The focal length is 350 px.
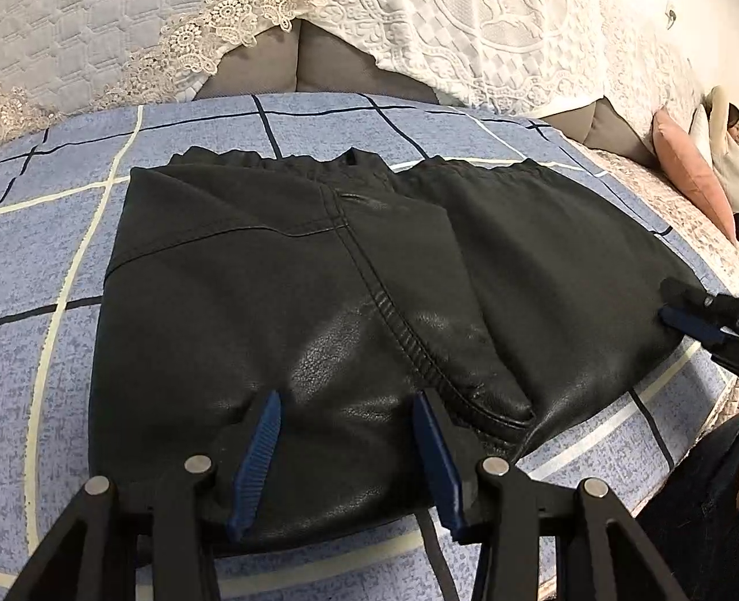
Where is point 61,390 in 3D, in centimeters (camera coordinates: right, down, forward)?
(-15.1, 4.5, 12.2)

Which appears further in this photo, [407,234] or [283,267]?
[407,234]

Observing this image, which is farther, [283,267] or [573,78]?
[573,78]

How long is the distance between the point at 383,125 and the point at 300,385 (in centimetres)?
40.5

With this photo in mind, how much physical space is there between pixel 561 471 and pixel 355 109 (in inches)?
19.14

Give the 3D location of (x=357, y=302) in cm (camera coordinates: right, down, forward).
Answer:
(-0.5, 0.1, 16.0)

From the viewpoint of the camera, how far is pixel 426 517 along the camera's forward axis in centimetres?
12.5

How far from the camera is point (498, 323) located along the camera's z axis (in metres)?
0.188

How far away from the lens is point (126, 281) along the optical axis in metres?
0.148

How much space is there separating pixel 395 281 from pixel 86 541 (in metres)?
0.160

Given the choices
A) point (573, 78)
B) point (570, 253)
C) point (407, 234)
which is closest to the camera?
point (407, 234)

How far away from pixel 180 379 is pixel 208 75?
48.0 centimetres

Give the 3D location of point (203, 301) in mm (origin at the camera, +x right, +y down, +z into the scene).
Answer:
(-74, 0, 147)

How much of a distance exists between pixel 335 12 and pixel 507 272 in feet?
1.668

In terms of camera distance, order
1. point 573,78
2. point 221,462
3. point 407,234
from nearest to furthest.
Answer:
point 221,462, point 407,234, point 573,78

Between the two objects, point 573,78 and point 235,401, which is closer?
point 235,401

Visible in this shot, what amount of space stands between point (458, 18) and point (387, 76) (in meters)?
0.189

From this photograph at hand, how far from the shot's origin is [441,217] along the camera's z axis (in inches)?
8.85

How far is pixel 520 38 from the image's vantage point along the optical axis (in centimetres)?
51.2

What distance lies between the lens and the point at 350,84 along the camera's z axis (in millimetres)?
508

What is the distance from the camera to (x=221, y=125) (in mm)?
374

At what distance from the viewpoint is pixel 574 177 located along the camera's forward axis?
445 millimetres

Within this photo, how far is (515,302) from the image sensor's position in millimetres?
199
